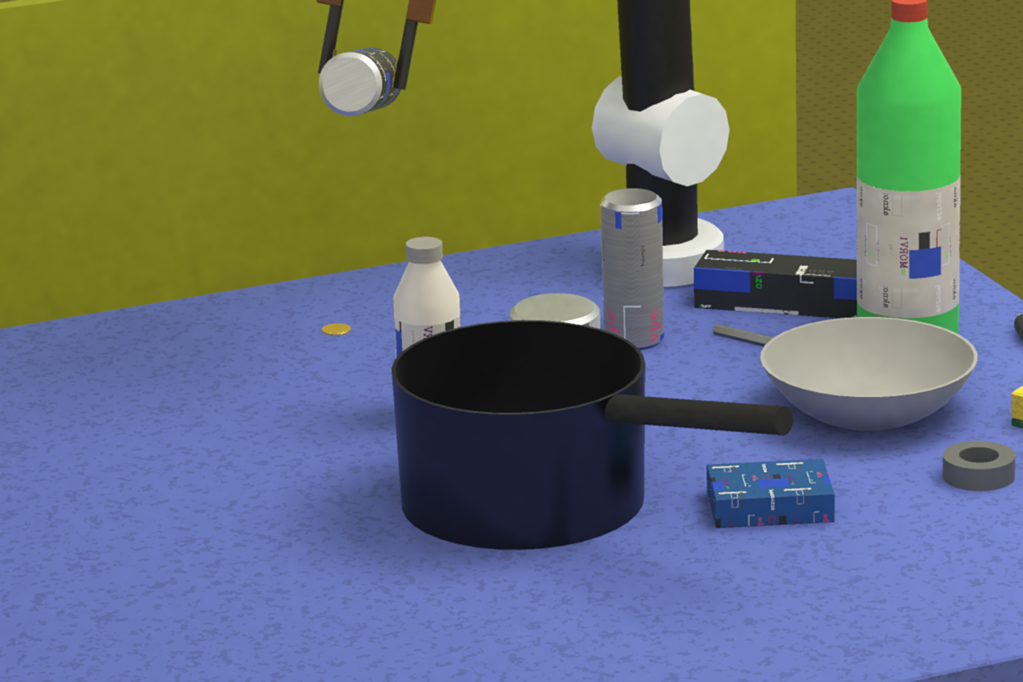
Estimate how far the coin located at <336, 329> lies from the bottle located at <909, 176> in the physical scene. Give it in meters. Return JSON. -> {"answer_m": 0.54}
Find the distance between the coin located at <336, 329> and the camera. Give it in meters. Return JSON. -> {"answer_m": 3.51}
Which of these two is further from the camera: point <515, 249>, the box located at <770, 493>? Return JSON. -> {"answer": "point <515, 249>"}
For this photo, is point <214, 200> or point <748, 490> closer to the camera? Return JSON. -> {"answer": "point <748, 490>"}
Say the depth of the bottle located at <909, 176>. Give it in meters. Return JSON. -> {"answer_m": 3.34}
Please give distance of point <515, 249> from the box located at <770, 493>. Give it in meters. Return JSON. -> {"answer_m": 0.67}
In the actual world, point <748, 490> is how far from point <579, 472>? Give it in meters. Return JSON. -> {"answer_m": 0.14}
